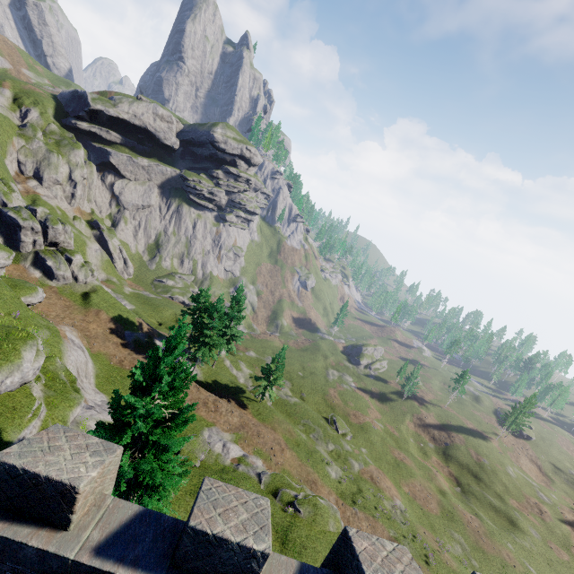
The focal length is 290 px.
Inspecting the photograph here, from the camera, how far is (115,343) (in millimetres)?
37719

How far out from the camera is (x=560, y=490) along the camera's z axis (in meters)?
64.6

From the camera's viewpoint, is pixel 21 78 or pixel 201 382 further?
pixel 21 78

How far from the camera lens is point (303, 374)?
66062 mm

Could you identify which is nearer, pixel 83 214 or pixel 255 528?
pixel 255 528

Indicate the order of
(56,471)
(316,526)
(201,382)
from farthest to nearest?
(201,382) > (316,526) > (56,471)

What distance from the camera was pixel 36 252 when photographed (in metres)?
38.7

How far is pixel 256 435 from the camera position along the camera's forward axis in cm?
3622

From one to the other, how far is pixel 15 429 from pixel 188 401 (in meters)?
20.8

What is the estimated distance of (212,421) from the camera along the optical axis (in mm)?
34812

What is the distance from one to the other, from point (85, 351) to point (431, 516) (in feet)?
170

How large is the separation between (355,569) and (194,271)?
78912mm

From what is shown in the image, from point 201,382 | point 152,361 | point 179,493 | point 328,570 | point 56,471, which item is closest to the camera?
point 56,471

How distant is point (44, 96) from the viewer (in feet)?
210

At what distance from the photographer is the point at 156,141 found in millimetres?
72250

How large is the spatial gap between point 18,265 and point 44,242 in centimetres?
428

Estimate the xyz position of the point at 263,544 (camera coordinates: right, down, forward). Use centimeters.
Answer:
(-36, 394, 439)

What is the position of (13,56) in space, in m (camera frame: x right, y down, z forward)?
(-74.58, -62.87, 78.12)

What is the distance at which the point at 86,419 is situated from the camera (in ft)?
73.8

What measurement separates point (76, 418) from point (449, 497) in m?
56.7

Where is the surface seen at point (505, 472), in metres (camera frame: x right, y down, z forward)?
(46.20, 39.18, 60.72)

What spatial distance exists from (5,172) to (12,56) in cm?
6178

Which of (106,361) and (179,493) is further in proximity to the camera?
(106,361)
